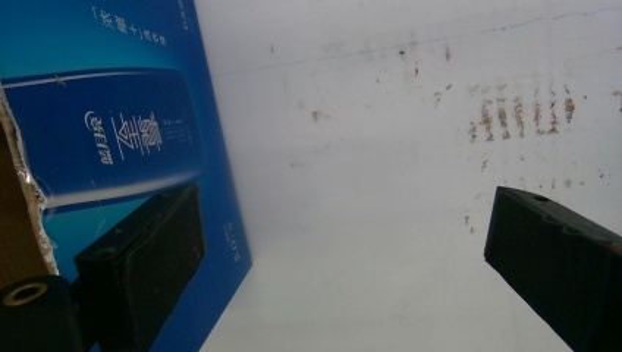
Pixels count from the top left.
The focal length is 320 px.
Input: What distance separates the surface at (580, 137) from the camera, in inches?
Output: 9.0
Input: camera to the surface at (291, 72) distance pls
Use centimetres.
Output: 23.9
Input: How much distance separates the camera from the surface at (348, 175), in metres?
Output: 0.252
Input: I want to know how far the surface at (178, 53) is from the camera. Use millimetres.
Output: 197
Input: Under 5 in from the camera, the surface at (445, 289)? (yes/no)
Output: no
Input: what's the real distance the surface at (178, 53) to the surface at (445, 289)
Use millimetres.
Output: 270
